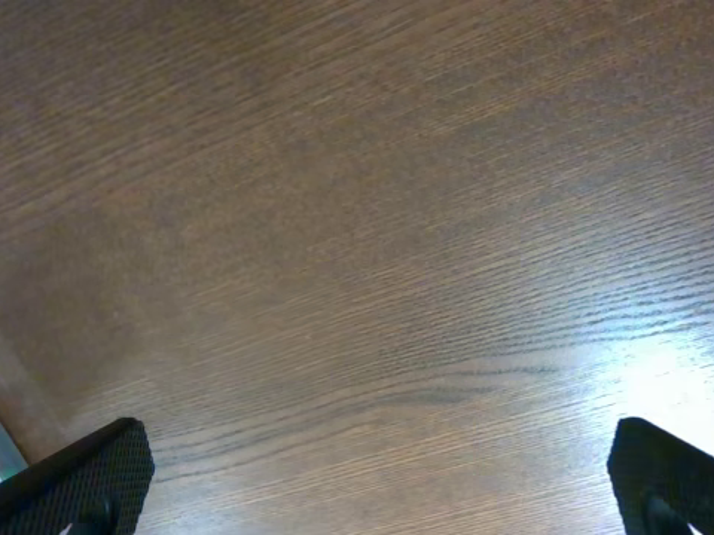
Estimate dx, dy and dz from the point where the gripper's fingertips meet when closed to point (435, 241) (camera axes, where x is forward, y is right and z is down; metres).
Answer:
(0.144, 0.036, -0.047)

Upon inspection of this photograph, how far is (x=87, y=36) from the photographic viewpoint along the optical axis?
0.761 ft

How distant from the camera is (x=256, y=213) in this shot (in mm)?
246

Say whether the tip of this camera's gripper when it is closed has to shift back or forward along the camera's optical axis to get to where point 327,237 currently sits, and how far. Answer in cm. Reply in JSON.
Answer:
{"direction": "forward", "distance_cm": 15.0}

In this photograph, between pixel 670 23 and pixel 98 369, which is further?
pixel 98 369

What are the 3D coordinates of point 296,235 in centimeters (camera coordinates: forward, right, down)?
(24.6, -3.0, -1.6)

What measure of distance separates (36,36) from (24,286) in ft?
0.431

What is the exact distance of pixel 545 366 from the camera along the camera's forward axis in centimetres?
24.9

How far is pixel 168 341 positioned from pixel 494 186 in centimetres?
19.3

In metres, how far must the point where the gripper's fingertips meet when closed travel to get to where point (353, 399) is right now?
0.177

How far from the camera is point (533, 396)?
0.254 m

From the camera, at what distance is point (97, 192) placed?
9.96 inches

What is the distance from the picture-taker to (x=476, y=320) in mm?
247

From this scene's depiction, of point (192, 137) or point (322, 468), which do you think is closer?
point (192, 137)

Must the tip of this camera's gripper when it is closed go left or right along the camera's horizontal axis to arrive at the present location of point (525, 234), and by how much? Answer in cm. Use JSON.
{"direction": "right", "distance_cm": 7.9}

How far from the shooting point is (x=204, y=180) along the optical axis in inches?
9.62

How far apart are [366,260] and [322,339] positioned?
0.166 feet

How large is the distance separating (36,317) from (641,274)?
1.068ft

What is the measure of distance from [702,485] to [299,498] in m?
0.263

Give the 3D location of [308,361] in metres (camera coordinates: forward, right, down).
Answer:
(0.265, -0.026, 0.051)

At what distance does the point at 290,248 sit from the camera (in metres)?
0.249

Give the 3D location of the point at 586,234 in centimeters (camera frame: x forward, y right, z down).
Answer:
(22.8, 11.1, -1.6)

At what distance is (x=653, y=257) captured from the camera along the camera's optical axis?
0.227m

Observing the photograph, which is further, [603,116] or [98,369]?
[98,369]
